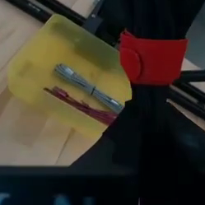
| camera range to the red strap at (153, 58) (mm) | 87 |
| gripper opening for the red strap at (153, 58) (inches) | 0.8 |
